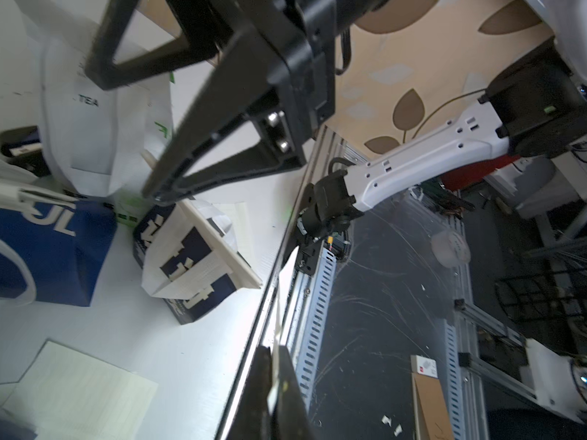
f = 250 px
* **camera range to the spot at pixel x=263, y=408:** 2.6 inches.
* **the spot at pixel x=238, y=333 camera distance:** 15.1 inches.
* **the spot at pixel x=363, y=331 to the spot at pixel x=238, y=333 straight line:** 10.1 inches.
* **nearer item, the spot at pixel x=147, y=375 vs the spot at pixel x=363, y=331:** The spot at pixel x=147, y=375.
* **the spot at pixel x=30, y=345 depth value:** 10.2 inches.
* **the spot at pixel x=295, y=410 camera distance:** 2.5 inches.
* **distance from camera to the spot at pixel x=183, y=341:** 13.5 inches.
